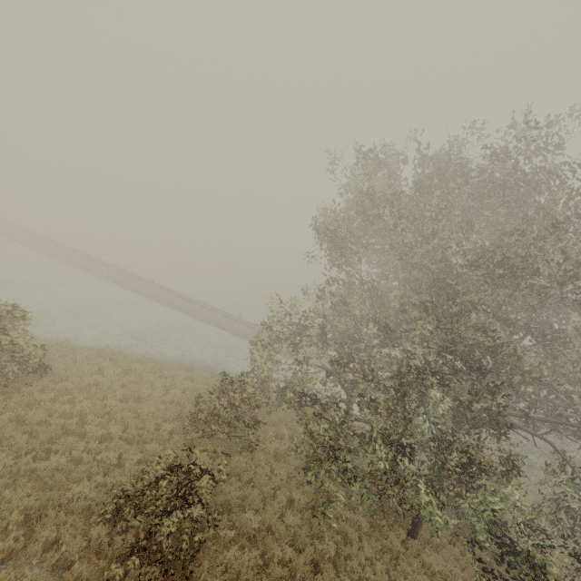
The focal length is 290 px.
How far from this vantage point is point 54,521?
23.0ft

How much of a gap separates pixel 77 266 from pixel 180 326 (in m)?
14.5

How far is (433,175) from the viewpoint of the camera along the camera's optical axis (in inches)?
407

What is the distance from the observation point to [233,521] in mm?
9008

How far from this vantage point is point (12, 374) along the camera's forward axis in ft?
33.6

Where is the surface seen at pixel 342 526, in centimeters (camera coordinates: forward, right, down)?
(1057, 190, 857)

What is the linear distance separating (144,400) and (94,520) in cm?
557

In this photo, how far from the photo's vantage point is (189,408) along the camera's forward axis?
43.9 feet

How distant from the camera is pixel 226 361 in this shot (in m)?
22.5

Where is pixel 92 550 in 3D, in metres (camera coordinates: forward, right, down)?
(6.91, -4.72, 6.18)

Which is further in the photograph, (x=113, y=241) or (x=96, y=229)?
(x=96, y=229)

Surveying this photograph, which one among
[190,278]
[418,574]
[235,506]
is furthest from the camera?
[190,278]

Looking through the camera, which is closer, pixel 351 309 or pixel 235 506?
pixel 235 506

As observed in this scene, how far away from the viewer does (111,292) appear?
1107 inches

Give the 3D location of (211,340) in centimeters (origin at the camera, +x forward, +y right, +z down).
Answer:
(2588, -708, 449)

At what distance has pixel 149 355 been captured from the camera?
1819cm

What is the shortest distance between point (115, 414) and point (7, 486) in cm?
396

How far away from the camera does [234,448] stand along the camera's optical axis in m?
11.9

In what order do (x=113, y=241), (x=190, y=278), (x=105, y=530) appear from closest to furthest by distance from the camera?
1. (x=105, y=530)
2. (x=190, y=278)
3. (x=113, y=241)

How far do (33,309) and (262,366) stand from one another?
53.2 feet

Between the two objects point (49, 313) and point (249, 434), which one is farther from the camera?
point (49, 313)

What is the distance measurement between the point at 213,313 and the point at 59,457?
24.2 meters
